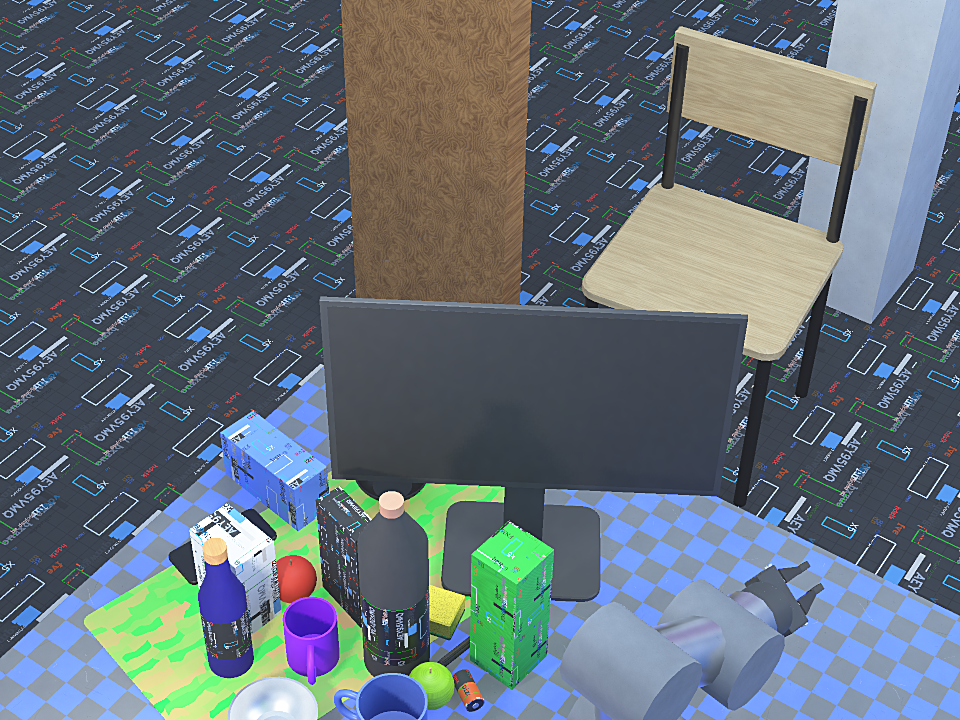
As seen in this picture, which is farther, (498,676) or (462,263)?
(462,263)

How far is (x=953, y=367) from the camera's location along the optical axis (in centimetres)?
393.4

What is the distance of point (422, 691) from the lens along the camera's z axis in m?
2.10

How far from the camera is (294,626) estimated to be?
2.22m

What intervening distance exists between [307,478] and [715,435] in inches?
22.62

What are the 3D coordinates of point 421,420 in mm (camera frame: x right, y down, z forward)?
(-76, 79, 2187)

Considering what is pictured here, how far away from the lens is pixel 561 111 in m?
4.66

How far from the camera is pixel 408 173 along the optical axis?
3.51m

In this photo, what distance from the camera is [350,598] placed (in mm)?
2247

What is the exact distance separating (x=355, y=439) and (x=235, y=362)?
1749mm

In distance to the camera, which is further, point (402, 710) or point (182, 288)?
point (182, 288)

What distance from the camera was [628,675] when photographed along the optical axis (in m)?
1.82

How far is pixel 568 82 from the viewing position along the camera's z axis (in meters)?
4.77

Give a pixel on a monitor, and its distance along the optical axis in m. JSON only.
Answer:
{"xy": [529, 412], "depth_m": 2.167}

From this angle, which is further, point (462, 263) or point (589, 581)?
point (462, 263)

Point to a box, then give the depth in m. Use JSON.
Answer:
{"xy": [274, 469], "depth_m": 2.354}

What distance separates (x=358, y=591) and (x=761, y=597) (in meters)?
0.53

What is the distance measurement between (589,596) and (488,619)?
0.21 m

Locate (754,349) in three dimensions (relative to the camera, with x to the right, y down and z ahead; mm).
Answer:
(540, -21, 3301)
